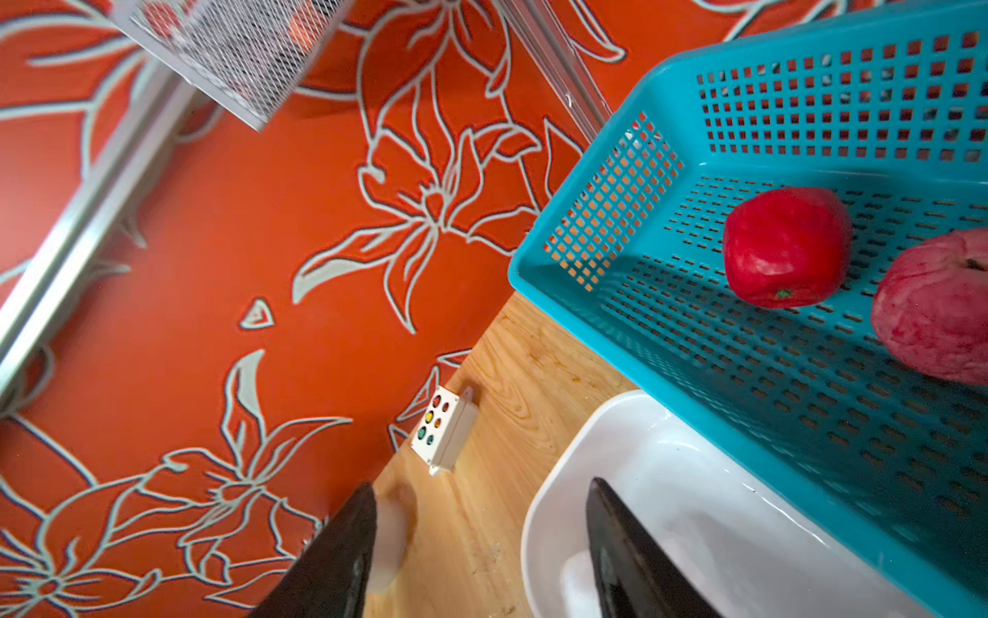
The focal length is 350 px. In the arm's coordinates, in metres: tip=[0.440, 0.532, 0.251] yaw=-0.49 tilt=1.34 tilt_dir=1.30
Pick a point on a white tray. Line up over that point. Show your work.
White tray: at (763, 563)
Spot straight below the gripper: (731, 602)
Offset right in the image ≈ 0.025 m
Offset up in the image ≈ 0.015 m
Image right, in the arm's axes = (cos(yaw), sin(yaw)) = (cos(-0.49), sin(-0.49)) = (0.882, -0.471)
Image up, in the arm's axes = (-sin(yaw), cos(yaw)) = (0.471, 0.882)
Move = offset right × image right + offset up × image up = 0.025 × (0.882, -0.471) + 0.015 × (0.471, 0.882) = (0.029, 0.001) m
Goal = tip + move = (0.440, 0.532) + (0.029, 0.001) = (0.469, 0.533) m
Distance to move = √(0.029² + 0.001²) = 0.029 m
Lined up to begin with (within 0.02 m)? 0.029 ≥ 0.02, so no
